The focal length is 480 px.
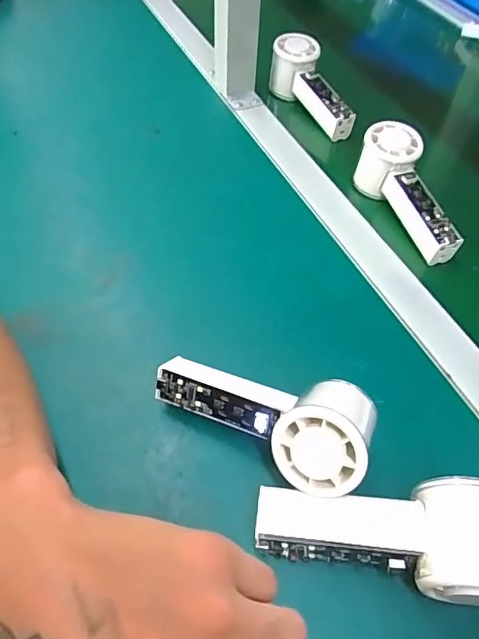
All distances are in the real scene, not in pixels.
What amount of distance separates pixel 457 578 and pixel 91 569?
0.195 metres

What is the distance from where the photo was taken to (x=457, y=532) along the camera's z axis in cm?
27.0

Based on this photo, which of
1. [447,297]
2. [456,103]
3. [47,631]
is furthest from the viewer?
[456,103]

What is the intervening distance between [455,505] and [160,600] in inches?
7.27

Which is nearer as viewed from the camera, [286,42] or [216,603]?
[216,603]

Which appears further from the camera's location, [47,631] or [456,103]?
[456,103]

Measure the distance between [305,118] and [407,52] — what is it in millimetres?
567

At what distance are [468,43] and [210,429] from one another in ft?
2.662

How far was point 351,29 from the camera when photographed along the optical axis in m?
1.044

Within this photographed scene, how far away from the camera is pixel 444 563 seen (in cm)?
26.3

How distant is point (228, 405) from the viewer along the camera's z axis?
1.060 ft

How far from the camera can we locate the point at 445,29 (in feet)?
2.914

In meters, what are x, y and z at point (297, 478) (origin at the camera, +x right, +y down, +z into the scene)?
(0.036, 0.098, 0.297)

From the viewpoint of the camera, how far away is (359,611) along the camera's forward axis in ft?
0.944

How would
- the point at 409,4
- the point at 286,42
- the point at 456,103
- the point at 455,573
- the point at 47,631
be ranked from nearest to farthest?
the point at 47,631 < the point at 455,573 < the point at 286,42 < the point at 456,103 < the point at 409,4

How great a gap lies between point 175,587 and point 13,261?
91.7cm

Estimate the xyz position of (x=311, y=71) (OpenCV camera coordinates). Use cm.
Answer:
(8.6, -29.9, 58.0)

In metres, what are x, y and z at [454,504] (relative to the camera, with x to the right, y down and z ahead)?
(0.124, 0.106, 0.278)

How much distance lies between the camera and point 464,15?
2.846ft

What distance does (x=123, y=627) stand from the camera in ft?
0.545

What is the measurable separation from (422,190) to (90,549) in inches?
16.79

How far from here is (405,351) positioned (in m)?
0.406

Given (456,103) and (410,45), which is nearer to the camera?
(456,103)
